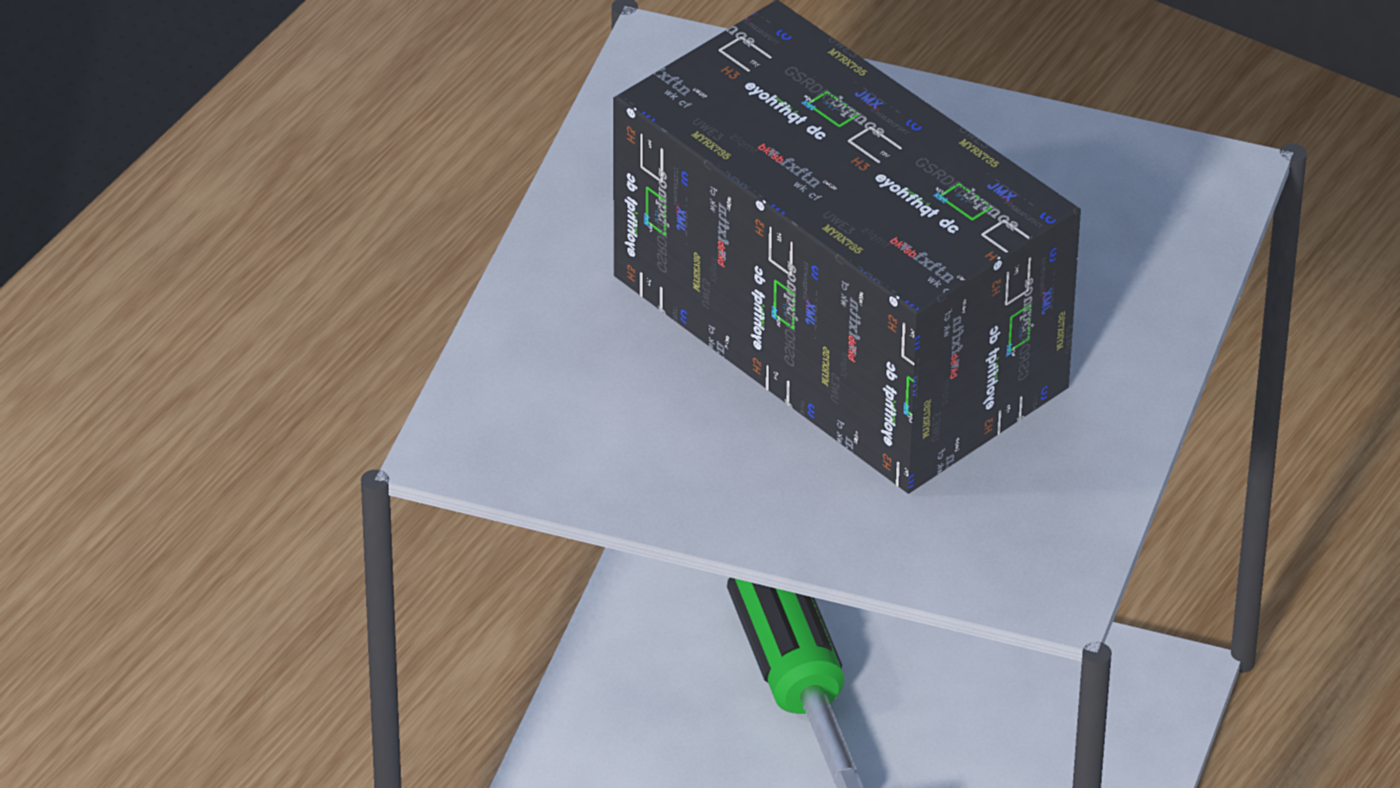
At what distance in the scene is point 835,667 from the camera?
199.1cm

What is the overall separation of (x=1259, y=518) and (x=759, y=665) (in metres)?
0.172

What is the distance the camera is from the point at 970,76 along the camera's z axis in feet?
7.374

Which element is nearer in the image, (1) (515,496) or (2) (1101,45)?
(1) (515,496)

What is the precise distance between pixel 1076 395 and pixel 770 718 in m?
0.252

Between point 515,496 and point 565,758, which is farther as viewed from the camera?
point 565,758

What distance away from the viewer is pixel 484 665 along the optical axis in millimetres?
2027

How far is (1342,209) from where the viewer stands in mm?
2196

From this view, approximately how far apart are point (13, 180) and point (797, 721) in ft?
4.649

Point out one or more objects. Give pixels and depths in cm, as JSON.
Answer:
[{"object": "screwdriver", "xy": [797, 663], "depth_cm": 198.7}]

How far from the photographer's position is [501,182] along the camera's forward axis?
2203 millimetres

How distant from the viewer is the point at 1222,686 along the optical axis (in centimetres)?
201.5

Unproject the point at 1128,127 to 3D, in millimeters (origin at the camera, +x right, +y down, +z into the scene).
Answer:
(133, -83, 1880)

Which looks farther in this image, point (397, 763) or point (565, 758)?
point (565, 758)

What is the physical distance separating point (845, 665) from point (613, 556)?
9.3 cm

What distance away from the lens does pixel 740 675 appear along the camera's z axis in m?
2.017

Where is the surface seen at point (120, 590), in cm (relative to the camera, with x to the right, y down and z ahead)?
(-19.6, 6.7, 205.1)

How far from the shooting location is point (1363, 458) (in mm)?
2102
